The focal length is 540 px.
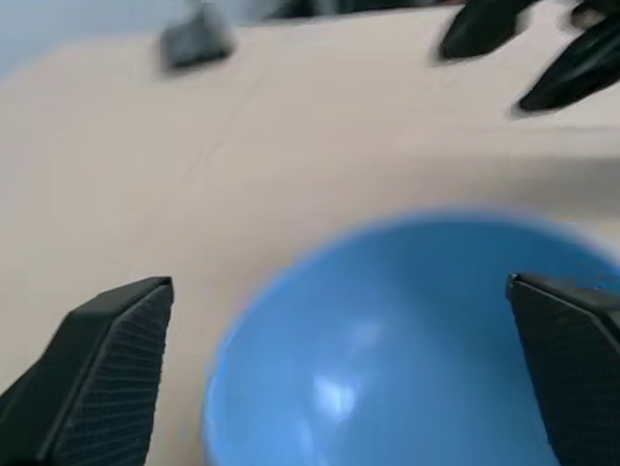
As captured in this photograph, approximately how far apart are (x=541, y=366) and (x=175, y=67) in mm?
653

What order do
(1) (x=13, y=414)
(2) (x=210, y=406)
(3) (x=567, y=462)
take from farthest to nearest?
(2) (x=210, y=406) > (3) (x=567, y=462) > (1) (x=13, y=414)

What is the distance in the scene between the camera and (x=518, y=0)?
266 mm

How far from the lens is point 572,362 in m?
0.080

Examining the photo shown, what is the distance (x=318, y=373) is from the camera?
229 mm

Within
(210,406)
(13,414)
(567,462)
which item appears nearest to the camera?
(13,414)

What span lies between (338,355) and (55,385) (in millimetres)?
181

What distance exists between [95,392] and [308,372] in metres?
0.169

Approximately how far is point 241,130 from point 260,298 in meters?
0.303

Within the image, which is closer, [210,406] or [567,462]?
[567,462]

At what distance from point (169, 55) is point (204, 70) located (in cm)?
6.3

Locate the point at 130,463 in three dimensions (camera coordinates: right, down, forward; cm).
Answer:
(-2.6, 3.3, 7.5)

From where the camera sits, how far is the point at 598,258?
0.656 feet

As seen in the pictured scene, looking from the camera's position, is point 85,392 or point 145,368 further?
point 145,368

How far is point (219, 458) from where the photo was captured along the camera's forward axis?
166mm

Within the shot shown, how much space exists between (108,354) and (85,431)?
0.011 meters

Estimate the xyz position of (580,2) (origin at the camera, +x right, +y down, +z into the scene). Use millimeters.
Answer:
(133, -114, 270)

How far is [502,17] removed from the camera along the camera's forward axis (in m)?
0.270

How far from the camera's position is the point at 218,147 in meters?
0.479

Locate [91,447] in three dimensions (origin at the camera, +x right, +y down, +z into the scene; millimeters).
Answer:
(-26, 26, 63)

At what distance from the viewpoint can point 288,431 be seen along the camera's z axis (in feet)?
0.686

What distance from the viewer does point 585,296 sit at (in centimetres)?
8.2

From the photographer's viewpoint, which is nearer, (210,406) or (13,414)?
(13,414)
